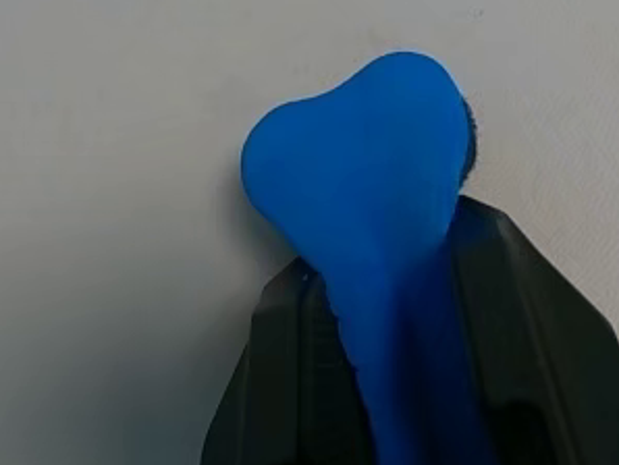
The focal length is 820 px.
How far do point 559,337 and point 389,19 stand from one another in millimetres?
82

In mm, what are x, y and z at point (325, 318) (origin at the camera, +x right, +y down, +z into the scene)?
(2, 12, 116)

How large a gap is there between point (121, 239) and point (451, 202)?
0.068 meters

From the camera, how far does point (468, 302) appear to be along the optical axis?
10.0 centimetres

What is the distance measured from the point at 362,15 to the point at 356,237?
5.7cm

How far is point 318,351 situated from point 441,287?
0.021 meters

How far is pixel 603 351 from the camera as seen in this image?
0.312 feet

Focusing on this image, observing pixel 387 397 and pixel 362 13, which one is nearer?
pixel 387 397

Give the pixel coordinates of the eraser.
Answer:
[379,210]

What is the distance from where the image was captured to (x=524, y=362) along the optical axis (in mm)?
90

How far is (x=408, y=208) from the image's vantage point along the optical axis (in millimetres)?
121

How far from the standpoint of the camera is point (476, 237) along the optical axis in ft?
0.360

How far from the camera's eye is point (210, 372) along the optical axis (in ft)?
0.485

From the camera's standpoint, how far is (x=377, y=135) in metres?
0.124

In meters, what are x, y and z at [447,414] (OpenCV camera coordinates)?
(0.019, 0.025, 0.111)

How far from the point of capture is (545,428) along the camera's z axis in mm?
85
